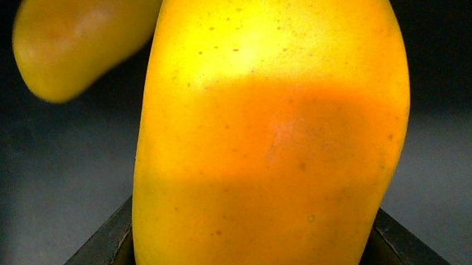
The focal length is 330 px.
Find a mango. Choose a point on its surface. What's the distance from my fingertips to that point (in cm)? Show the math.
Where the fingertips would meet: pixel (245, 196), depth: about 10.0 cm
Mango: pixel (268, 137), depth: about 6.0 cm
Forward = object depth - fingertip depth = 6.0 - 10.0 = -4.0 cm
Right of the fingertips: about 0.1 cm
Down from the fingertips: about -2.0 cm
Distance = sqrt(forward^2 + right^2 + down^2) = sqrt((-4.0)^2 + 0.1^2 + (-2.0)^2) = 4.5 cm
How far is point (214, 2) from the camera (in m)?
0.062
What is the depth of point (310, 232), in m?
0.063
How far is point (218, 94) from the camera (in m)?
0.060
